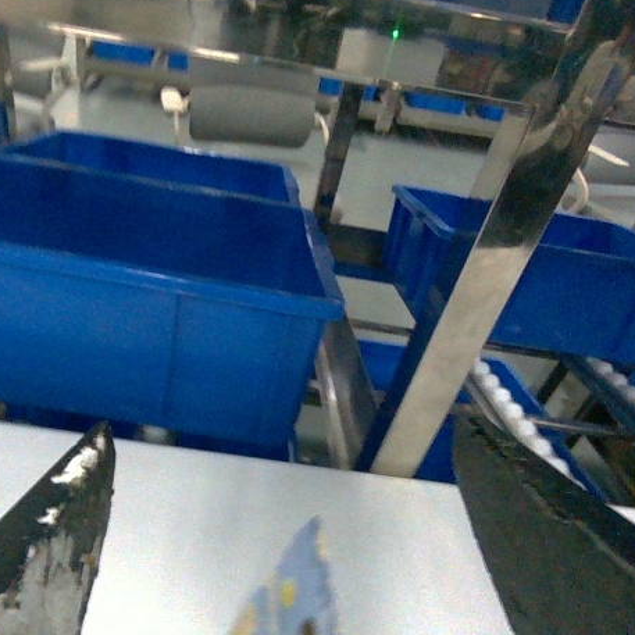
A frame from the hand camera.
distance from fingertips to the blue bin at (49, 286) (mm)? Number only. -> 427
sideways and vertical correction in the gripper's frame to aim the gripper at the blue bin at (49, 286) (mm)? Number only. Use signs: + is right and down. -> -173, 156
